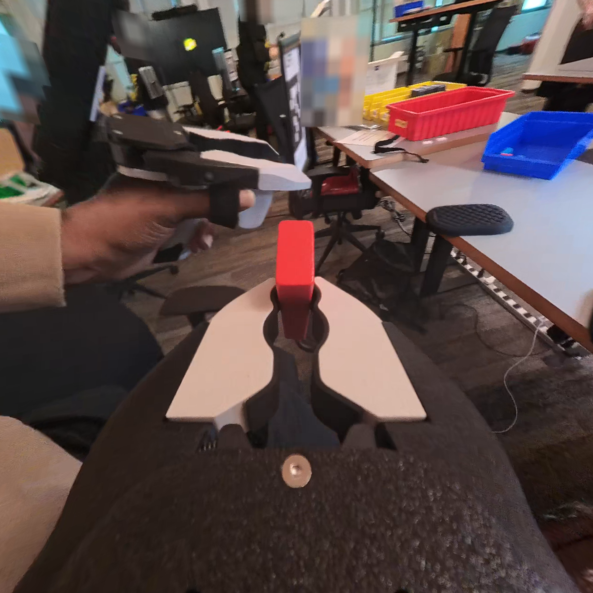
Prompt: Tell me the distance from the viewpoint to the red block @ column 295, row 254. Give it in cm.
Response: 9.7 cm.

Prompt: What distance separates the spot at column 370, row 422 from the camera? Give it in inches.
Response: 2.5 in.

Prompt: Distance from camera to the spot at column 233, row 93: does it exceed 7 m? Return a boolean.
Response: False

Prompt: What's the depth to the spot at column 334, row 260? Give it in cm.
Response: 181.8 cm.

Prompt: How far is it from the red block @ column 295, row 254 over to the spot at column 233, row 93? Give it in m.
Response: 4.153 m.

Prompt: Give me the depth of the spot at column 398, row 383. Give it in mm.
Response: 71 mm.

